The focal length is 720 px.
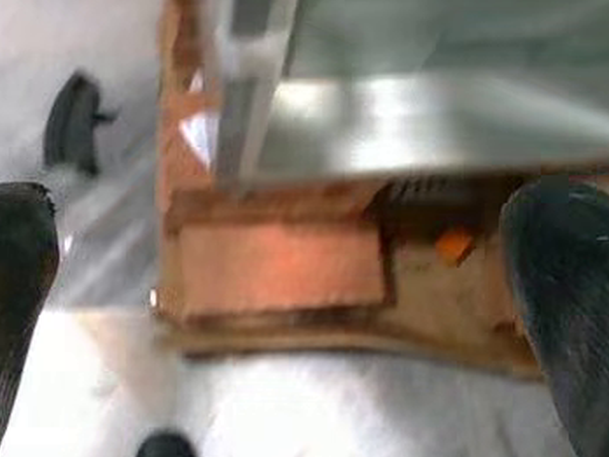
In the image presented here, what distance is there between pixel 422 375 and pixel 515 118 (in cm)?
29.9

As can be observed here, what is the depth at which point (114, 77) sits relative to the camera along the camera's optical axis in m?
0.80

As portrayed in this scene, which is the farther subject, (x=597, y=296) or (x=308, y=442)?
(x=308, y=442)

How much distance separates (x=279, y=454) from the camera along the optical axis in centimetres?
71.2

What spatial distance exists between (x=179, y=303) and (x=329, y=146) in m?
0.24

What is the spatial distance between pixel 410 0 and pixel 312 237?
28.6cm

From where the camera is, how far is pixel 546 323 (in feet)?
0.30

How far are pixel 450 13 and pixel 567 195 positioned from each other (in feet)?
1.48

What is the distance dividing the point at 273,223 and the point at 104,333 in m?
0.21

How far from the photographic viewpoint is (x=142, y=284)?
2.416 ft

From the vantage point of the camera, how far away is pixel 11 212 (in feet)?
0.27

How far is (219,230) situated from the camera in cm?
69.7

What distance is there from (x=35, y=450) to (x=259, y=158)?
1.214 feet

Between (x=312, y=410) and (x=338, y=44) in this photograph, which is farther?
(x=312, y=410)

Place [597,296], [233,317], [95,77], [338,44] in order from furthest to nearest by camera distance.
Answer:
[95,77] > [233,317] > [338,44] > [597,296]

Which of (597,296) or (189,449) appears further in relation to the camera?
(189,449)

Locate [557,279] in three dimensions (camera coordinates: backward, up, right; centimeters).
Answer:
(-8.8, -0.6, 3.0)

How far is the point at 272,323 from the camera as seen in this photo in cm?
70.3

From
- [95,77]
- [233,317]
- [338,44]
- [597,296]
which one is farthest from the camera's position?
[95,77]

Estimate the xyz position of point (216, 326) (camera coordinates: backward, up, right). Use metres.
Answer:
(-0.692, -0.095, -0.088)

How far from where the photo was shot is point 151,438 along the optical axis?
68.9 centimetres

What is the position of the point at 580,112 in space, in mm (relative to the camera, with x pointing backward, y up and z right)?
(-606, 97, 229)

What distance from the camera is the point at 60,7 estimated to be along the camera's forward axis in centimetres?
81.0
